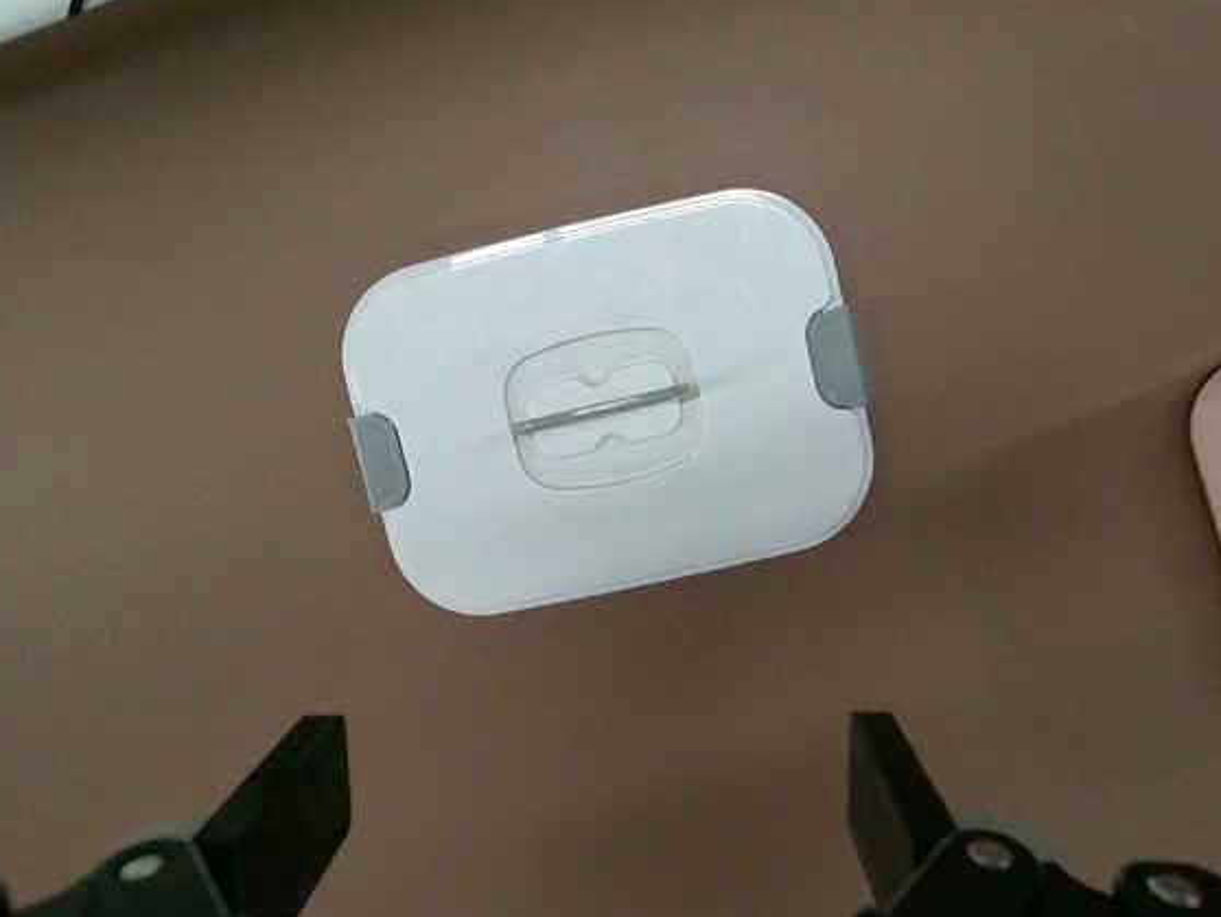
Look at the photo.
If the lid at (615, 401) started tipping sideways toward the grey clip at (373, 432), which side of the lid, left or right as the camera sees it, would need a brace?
left
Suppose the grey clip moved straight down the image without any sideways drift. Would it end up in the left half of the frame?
yes
